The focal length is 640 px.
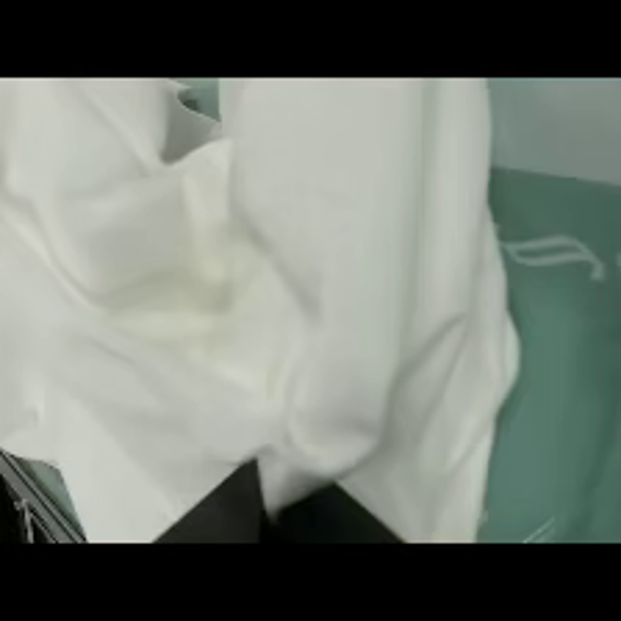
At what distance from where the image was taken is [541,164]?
0.524ft

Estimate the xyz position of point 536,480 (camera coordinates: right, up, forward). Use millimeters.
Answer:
(76, -39, 181)

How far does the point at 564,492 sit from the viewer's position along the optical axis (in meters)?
0.176

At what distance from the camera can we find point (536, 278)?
0.553 feet

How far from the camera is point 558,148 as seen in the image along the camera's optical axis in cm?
15.6

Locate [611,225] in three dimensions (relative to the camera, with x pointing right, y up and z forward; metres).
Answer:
(0.081, 0.028, 0.151)

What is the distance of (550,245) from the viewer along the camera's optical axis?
164mm

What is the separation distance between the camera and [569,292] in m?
0.163

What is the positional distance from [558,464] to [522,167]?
81 mm

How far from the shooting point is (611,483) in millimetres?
166

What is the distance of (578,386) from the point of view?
16.6 cm

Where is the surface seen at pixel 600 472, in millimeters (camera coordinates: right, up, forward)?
(87, -33, 167)

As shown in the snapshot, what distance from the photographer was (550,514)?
0.181m
